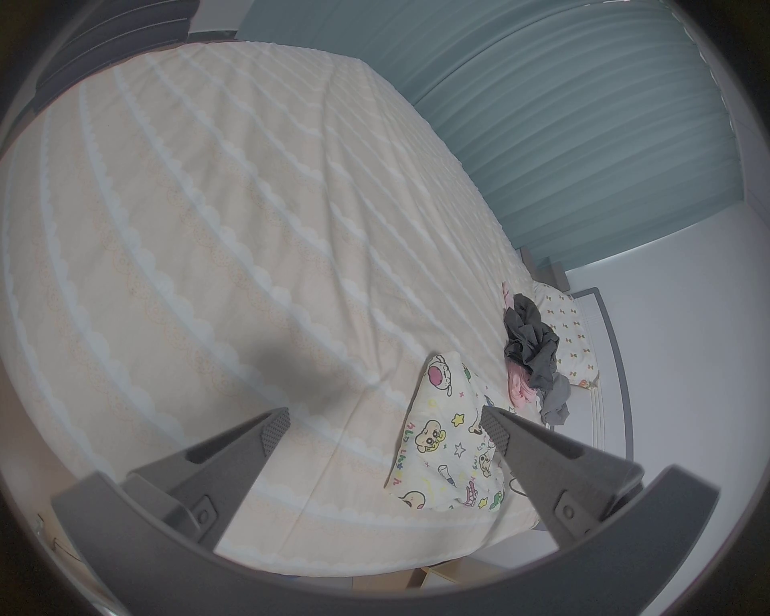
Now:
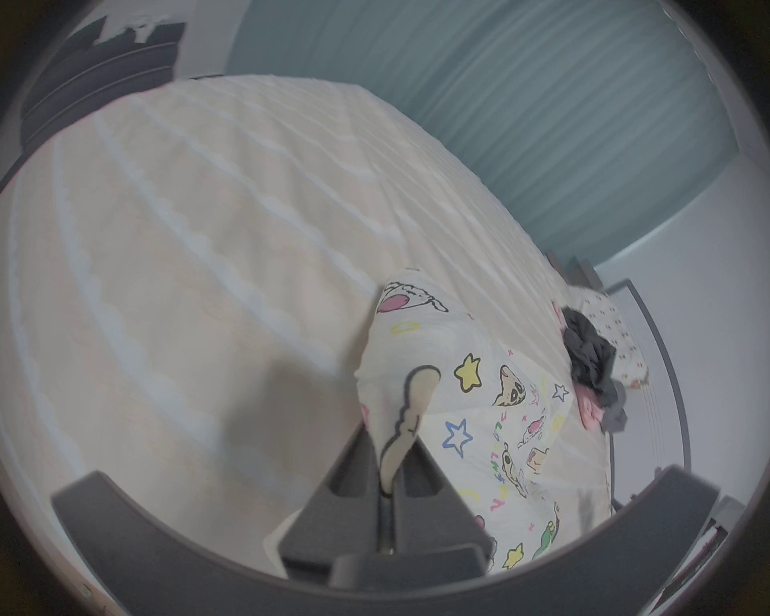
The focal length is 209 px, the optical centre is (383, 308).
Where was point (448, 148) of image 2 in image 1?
[440, 130]
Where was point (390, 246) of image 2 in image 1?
[313, 184]
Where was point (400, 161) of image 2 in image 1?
[363, 128]
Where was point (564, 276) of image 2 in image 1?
[532, 272]
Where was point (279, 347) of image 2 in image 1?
[208, 225]
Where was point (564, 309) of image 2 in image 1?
[516, 295]
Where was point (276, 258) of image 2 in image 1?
[223, 178]
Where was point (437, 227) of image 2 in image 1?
[373, 183]
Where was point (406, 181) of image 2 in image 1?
[359, 144]
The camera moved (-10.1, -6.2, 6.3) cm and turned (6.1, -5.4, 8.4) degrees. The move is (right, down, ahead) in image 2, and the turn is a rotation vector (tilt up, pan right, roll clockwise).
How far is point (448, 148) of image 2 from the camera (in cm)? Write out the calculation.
Same point in image 1: (440, 130)
Lens distortion: too large to triangulate
Estimated depth ≈ 104.8 cm
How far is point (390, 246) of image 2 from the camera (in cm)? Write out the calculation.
Same point in image 1: (313, 184)
Lens distortion: too large to triangulate
Estimated depth ≈ 21.9 cm
